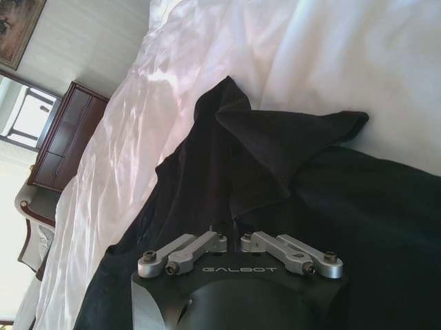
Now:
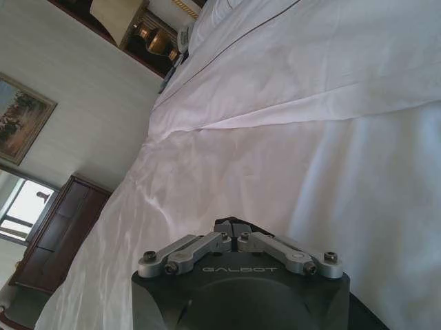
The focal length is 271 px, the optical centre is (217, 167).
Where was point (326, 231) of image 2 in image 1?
[327, 13]
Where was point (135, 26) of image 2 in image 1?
out of view
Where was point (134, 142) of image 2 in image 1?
[134, 49]
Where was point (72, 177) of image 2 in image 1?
[73, 83]
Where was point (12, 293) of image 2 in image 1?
[31, 191]
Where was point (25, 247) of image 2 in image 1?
[36, 153]
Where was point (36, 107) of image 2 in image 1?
[23, 2]
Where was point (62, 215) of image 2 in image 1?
[67, 122]
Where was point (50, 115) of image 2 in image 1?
[40, 13]
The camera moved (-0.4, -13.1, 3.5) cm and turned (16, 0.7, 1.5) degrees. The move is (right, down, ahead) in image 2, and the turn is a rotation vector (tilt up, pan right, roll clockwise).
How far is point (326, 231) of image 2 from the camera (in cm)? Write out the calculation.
Same point in image 1: (327, 13)
Lens distortion: small
With the camera's turn undone = (327, 13) rotated by (-16, -0.7, -1.5) degrees = (309, 99)
Parallax in y = 99 - 231 = -132 px
Pixels from centre = 99 - 167 = -68 px
Depth = (focal length * move down - pixels from centre * move ahead) / parallax = (271 * (-13.1) - (-68) * 3.5) / (-132) = (-3550.1 - (-238)) / (-132) = -3312.1 / (-132) = 25.1 cm
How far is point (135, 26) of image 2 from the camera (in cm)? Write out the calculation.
Same point in image 1: out of view, so can't triangulate
Estimated depth ~ 210.6 cm
